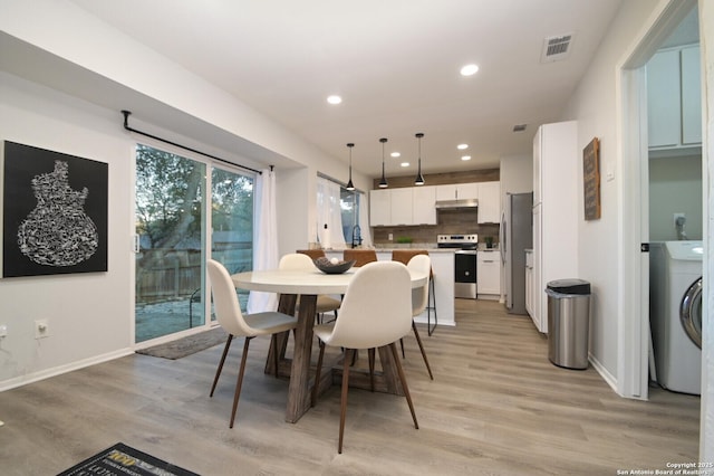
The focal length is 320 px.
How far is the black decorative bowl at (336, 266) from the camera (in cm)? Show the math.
Edge pixels: (313, 261), (352, 266)
Real size ~ 26.9 cm
Size in pixels = sqrt((352 - 313)**2 + (266 - 261)**2) = 39 px
Distance from the camera = focal length * real size / size in pixels = 320 * 26.9 / 39 = 220.7 cm
